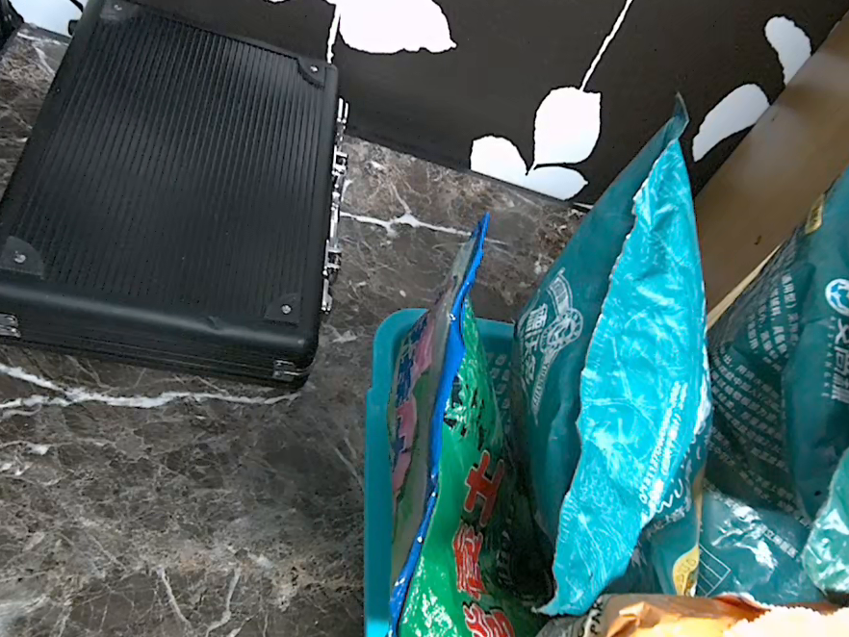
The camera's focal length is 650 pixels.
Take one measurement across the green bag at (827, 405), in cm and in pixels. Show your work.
Actual size: about 19.1 cm
Edge pixels: (821, 597), (835, 184)
Apparent size = sqrt((835 - 821)^2 + (597 - 184)^2) = 413 px
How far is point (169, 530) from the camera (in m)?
0.40
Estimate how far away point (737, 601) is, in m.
0.24
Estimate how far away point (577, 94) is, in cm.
63.2
